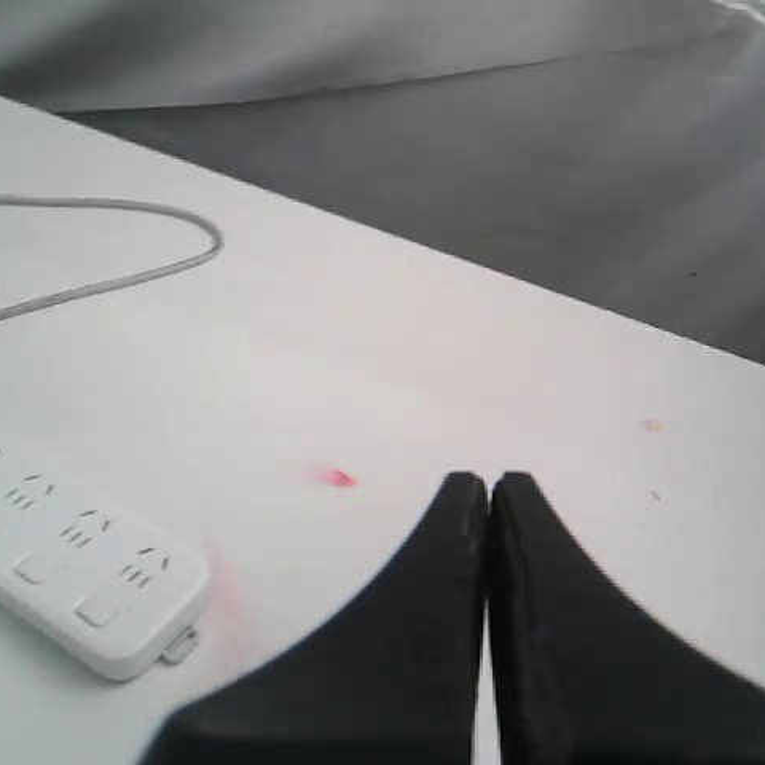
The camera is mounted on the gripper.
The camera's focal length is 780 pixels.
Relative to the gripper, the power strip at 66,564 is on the left.
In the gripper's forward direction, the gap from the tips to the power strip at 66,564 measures 25.1 centimetres.
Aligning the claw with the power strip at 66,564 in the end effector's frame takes 21.5 centimetres left and 17.6 centimetres down.
